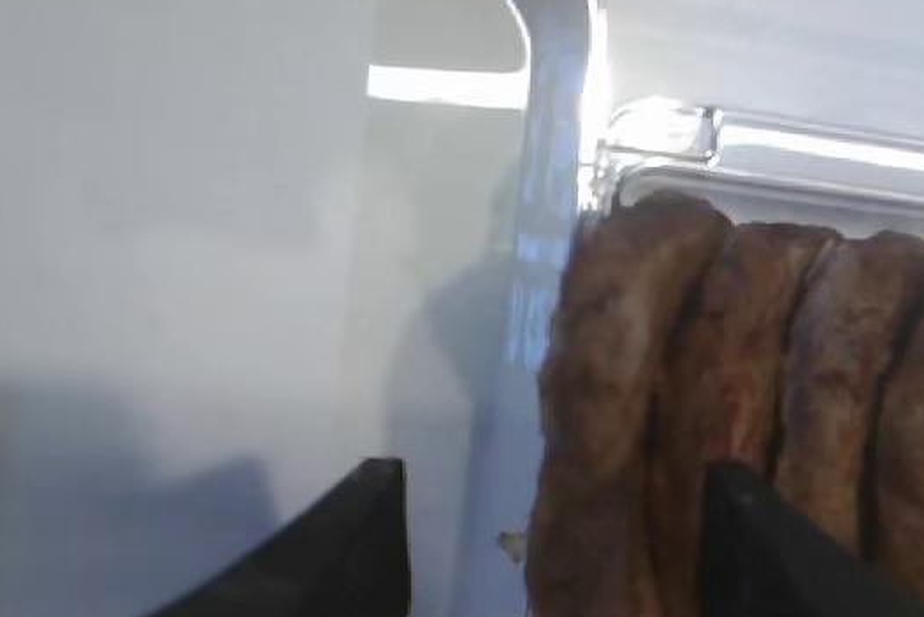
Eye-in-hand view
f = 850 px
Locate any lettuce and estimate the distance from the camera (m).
No lettuce in this image
